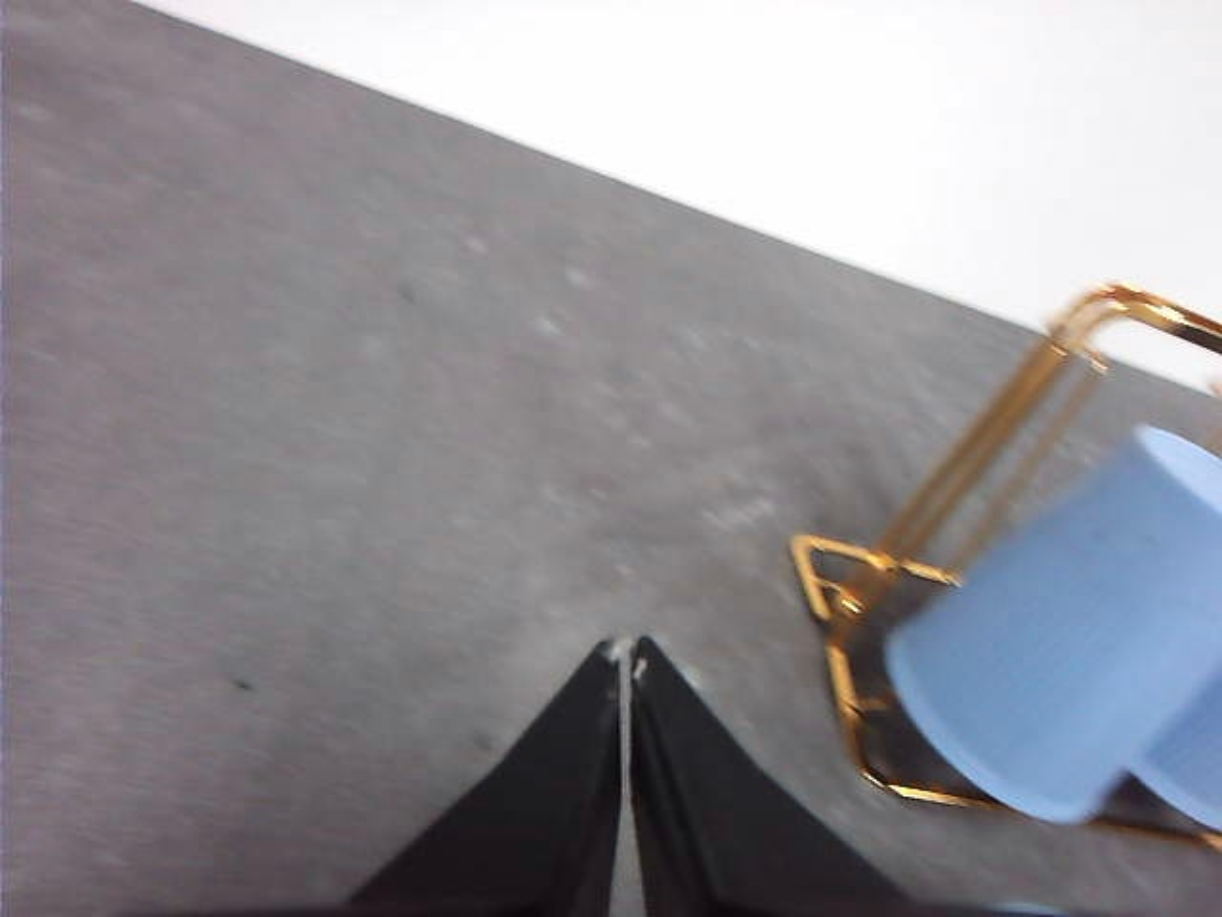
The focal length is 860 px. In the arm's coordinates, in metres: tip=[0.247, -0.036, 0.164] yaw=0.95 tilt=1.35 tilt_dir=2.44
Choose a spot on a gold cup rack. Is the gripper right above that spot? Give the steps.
Gold cup rack: pixel (993, 447)
Going straight down, the gripper lands: below the image
Offset right in the image ~ 0.145 m
Offset up in the image ~ 0.170 m
Image right, in the arm's axes = (cos(yaw), sin(yaw)) = (cos(0.95), sin(0.95)) = (0.582, 0.813)
Image up, in the arm's axes = (-sin(yaw), cos(yaw)) = (-0.813, 0.582)
Move = offset right * image right + offset up * image up = 0.145 * (0.582, 0.813) + 0.170 * (-0.813, 0.582) = (-0.054, 0.217) m
New position = tip + move = (0.247, -0.036) + (-0.054, 0.217) = (0.193, 0.181) m
Length of the move = sqrt((-0.054)**2 + 0.217**2) = 0.224 m
Lined up (within 0.02 m)? 0.224 >= 0.02, so no
